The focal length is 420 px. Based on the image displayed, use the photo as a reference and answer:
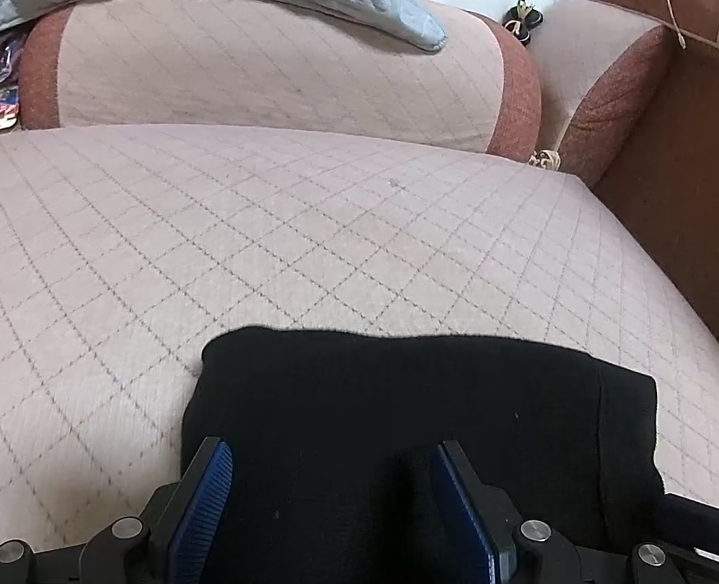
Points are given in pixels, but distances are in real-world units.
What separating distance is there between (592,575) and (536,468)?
9.2 cm

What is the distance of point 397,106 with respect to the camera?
53.6cm

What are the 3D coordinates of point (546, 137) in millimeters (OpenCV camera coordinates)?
(316, -267, 625)

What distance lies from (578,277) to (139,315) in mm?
367

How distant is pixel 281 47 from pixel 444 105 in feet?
0.768

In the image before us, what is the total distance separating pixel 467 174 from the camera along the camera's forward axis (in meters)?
0.491

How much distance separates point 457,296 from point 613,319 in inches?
6.43

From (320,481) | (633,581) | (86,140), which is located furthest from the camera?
(86,140)

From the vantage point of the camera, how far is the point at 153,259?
0.252 meters

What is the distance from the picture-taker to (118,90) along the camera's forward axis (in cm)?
44.2

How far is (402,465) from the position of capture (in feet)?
0.473

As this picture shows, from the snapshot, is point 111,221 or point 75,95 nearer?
point 111,221

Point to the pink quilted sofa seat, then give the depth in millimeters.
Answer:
[199, 243], 275 millimeters

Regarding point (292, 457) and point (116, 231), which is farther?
point (116, 231)

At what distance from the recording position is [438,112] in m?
0.551

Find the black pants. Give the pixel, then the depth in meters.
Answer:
(404, 448), 0.150 meters

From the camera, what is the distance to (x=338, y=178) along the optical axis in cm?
39.4

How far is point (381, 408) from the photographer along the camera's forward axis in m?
0.161

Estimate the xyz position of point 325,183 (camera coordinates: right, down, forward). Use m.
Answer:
(-0.030, -0.101, 0.379)
